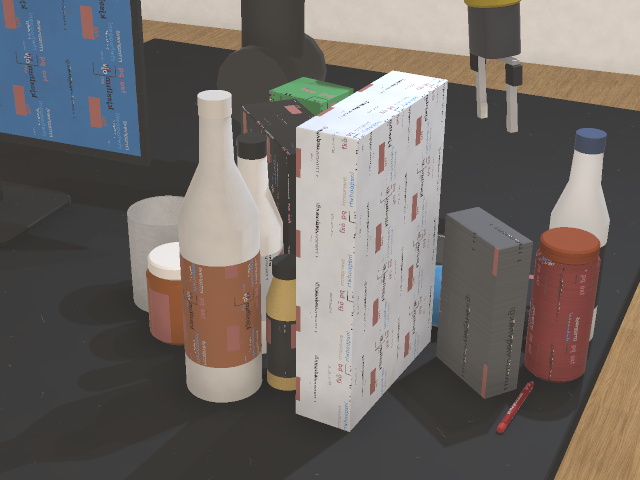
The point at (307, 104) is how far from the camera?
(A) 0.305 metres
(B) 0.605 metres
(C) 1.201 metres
C
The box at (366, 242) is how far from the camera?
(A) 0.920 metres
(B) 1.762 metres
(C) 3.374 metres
A
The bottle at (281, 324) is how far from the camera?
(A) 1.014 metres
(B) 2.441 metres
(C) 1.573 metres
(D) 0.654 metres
A
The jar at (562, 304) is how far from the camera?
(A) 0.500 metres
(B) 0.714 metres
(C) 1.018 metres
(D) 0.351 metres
C
